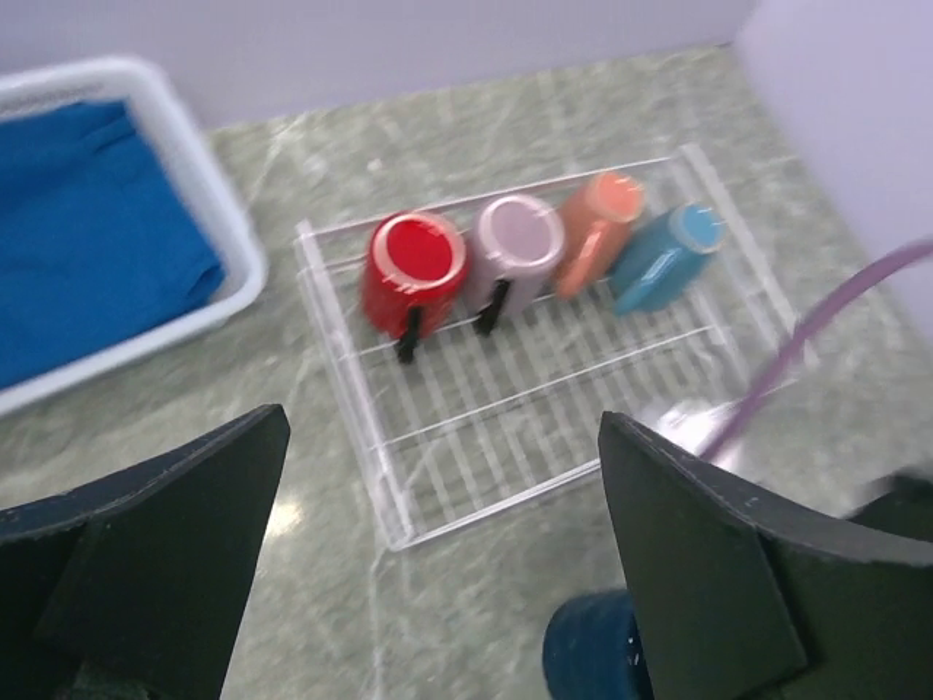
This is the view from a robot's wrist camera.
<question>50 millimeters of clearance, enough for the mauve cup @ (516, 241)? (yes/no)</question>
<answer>No.</answer>
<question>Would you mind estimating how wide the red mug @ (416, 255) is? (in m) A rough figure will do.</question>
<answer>0.08 meters.</answer>
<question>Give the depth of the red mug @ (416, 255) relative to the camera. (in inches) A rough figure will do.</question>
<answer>18 inches.</answer>
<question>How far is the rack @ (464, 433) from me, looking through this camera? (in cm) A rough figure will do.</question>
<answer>56 centimeters.</answer>
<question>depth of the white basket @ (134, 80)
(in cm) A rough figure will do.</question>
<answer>49 centimeters.</answer>
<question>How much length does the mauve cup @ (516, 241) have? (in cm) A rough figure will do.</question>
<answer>12 centimeters.</answer>
